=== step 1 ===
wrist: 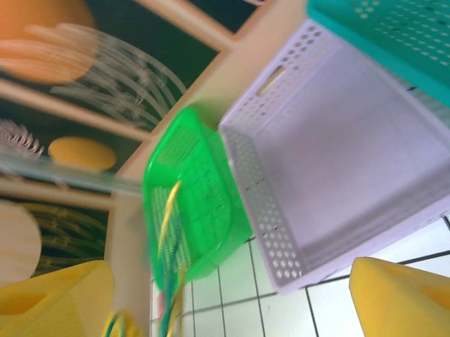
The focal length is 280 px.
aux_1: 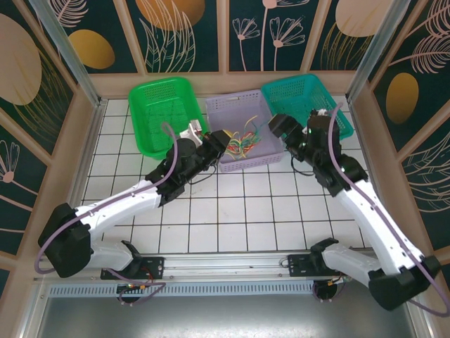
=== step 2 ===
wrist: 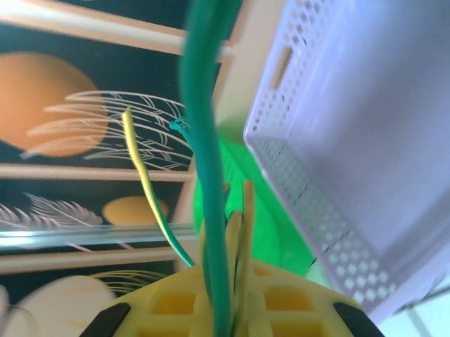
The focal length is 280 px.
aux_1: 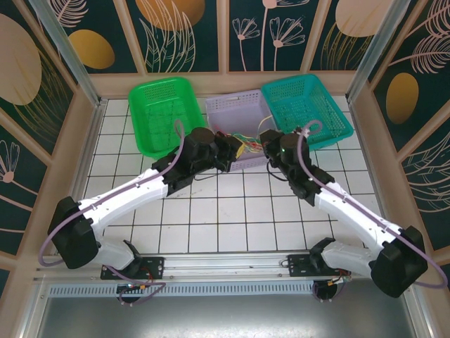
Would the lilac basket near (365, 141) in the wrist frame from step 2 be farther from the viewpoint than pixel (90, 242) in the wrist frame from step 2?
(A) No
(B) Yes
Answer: A
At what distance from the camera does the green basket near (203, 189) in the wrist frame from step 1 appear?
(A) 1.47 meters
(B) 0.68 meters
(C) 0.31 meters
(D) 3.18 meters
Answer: B
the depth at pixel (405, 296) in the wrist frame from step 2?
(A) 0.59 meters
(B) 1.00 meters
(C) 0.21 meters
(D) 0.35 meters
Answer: C
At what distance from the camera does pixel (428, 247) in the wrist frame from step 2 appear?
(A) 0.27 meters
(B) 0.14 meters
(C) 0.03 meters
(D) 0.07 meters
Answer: A
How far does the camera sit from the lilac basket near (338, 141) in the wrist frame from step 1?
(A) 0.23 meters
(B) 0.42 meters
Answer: B
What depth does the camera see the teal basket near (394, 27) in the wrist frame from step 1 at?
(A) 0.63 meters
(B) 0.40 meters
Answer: B
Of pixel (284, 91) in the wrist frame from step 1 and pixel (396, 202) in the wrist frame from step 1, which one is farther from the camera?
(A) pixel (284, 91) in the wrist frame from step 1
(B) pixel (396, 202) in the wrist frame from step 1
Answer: A
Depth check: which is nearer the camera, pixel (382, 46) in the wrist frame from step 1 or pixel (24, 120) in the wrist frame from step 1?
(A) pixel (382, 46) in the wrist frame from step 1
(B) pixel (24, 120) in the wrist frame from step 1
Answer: A
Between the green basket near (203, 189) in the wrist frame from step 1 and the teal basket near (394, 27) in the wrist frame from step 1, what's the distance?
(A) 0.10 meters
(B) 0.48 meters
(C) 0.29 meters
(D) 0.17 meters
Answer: B
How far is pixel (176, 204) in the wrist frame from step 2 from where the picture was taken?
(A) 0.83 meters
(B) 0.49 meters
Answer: A
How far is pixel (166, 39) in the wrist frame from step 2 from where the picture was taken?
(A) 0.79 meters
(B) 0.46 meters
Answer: B
